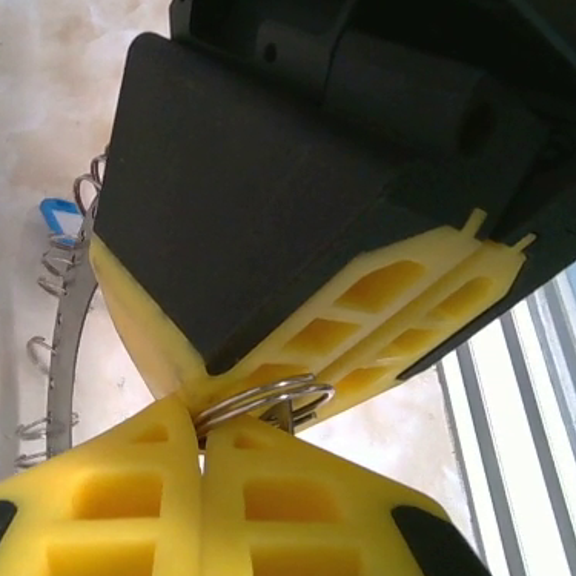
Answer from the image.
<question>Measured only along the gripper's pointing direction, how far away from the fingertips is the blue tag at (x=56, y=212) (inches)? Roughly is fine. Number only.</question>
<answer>7</answer>
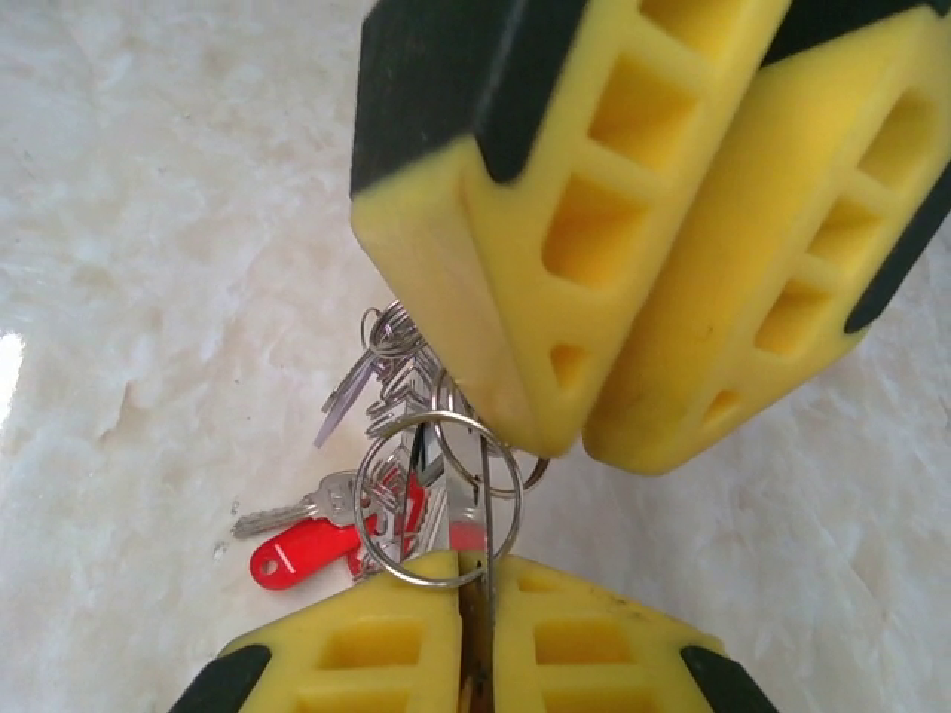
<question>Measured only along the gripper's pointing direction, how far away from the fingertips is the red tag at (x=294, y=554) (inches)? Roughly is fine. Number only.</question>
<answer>3</answer>
